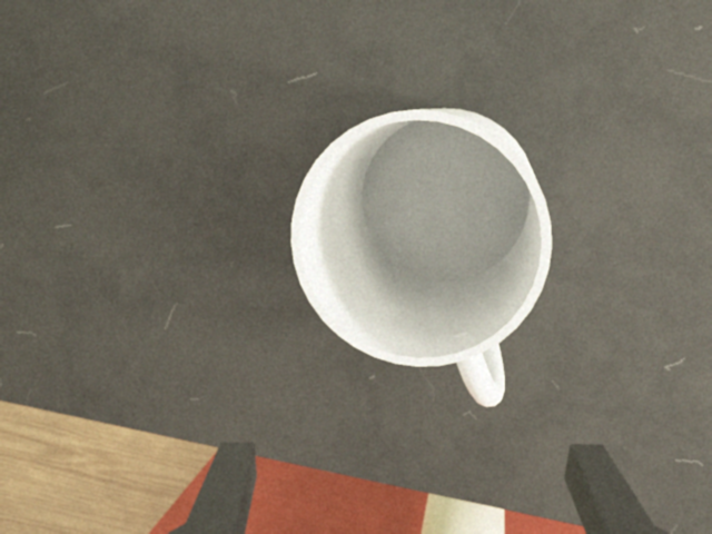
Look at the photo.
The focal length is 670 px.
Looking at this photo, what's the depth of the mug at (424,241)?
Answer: 33.9 centimeters.
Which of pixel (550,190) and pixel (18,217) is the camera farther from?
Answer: Pixel (18,217).
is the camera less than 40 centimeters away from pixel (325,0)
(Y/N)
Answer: Y.
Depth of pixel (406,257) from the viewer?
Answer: 34.2 centimeters.
